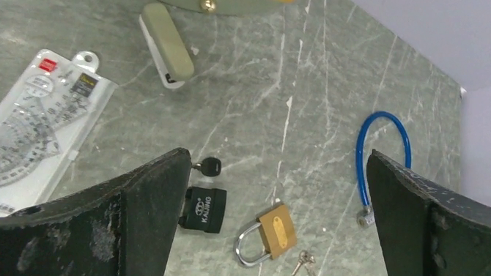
Looking at the black padlock at (201, 217) and the brass padlock at (274, 223), what sits nearer the lens is the black padlock.
The longest visible dimension of the brass padlock at (274, 223) is 95 mm.
The width across the brass padlock at (274, 223) works out to 61 mm.
